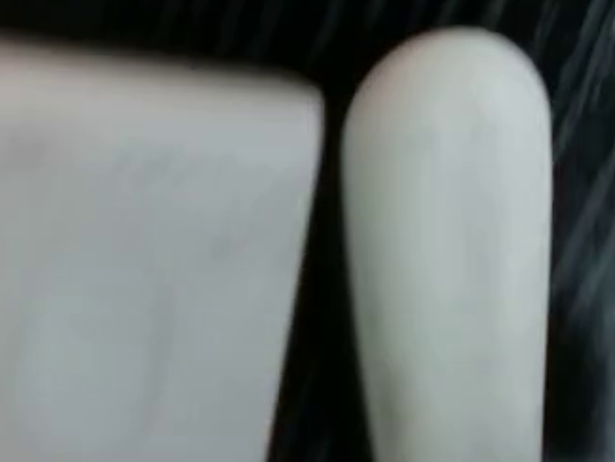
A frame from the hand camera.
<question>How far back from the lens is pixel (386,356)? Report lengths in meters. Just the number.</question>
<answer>0.126</answer>
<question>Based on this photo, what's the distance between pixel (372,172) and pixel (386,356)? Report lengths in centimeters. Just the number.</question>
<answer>2.0</answer>
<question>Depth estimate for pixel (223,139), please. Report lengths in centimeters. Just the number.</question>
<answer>10.2</answer>
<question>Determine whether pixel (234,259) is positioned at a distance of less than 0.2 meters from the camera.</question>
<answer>Yep.</answer>
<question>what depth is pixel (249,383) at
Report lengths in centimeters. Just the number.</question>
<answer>10.8</answer>
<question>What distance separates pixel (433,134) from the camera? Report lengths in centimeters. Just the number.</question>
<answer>12.0</answer>
